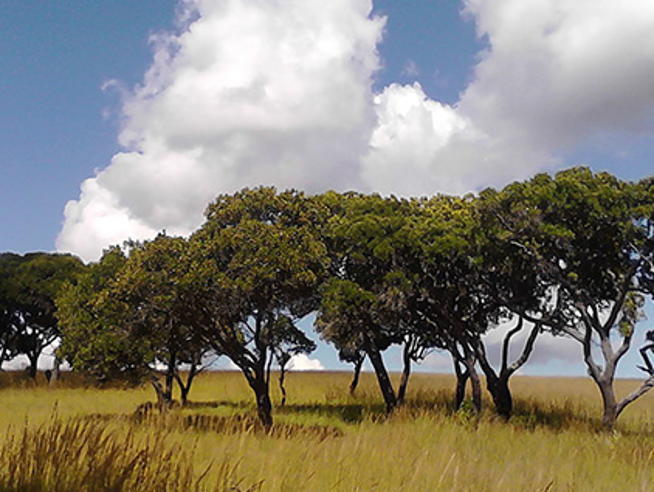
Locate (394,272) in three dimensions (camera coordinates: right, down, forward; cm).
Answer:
(206, 85, 1929)

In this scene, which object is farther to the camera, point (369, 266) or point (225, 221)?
point (369, 266)

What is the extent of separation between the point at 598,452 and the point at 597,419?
39.6 ft

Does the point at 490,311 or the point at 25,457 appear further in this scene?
the point at 490,311

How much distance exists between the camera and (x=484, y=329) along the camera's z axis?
79.7 ft

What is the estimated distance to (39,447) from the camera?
5.74m

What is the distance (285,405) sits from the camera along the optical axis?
26.3m

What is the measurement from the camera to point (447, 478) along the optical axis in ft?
25.8

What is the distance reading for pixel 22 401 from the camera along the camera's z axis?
25126mm

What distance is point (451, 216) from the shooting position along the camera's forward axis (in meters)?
21.5

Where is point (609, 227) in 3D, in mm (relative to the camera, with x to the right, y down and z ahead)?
(8609, -521, 19804)

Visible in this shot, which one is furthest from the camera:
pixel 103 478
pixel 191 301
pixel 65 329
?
pixel 65 329

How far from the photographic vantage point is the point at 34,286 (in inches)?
1418

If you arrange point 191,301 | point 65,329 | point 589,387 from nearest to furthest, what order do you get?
point 191,301 → point 65,329 → point 589,387

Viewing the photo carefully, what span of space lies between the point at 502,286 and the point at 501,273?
0.82 meters

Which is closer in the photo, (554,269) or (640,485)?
(640,485)

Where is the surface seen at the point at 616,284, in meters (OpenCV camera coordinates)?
(9.49, 1.34, 21.25)

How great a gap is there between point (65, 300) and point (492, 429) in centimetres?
1789

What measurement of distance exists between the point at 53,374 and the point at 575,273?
31678 millimetres

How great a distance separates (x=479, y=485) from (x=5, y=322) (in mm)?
38835

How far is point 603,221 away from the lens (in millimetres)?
19547

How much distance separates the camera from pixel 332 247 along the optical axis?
68.9ft

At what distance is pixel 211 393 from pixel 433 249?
66.5ft
